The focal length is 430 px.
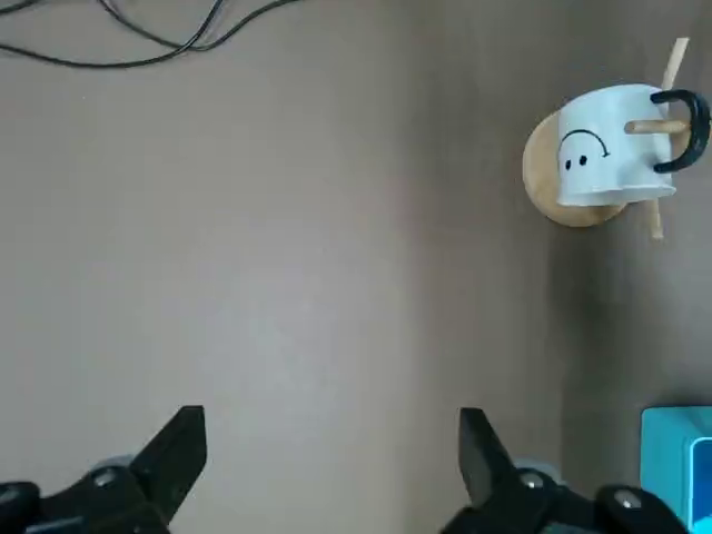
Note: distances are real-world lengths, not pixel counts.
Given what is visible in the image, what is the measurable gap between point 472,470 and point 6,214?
68.5 cm

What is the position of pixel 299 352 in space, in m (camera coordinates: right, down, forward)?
(-0.078, 0.106, 0.583)

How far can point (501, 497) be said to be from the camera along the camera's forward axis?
9.0 centimetres

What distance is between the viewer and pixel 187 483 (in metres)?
0.127

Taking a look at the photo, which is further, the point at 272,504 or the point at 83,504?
the point at 272,504

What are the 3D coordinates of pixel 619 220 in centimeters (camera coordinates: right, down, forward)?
(34.2, -6.9, 56.1)

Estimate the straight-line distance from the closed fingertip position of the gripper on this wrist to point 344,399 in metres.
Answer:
0.449

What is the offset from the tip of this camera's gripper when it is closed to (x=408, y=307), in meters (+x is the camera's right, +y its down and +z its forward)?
(0.076, -0.005, 0.419)

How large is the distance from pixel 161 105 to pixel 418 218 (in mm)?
363

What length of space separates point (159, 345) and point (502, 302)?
0.465m

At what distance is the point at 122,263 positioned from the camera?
0.574 m

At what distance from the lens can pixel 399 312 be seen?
576 millimetres

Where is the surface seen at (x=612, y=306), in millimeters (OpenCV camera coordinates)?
(340, 44, 572)

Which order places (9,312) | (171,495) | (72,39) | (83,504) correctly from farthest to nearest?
1. (9,312)
2. (72,39)
3. (171,495)
4. (83,504)

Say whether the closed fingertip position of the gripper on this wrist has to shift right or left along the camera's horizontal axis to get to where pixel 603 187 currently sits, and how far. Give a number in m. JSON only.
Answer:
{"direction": "right", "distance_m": 0.215}

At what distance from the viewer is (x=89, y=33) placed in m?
0.545

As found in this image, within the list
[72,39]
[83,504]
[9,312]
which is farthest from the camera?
[9,312]

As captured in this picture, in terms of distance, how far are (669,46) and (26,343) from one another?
928 mm

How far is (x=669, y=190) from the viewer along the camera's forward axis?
0.369 m

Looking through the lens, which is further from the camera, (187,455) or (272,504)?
(272,504)

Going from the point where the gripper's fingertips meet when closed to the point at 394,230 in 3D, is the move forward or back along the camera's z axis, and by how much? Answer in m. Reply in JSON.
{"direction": "forward", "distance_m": 0.410}

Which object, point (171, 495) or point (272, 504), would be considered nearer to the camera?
point (171, 495)

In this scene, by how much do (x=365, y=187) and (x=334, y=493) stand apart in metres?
0.424

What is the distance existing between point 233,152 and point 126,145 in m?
0.141

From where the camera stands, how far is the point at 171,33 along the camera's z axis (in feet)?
1.785

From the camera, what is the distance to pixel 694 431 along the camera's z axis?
19.89 inches

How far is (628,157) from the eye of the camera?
0.349 m
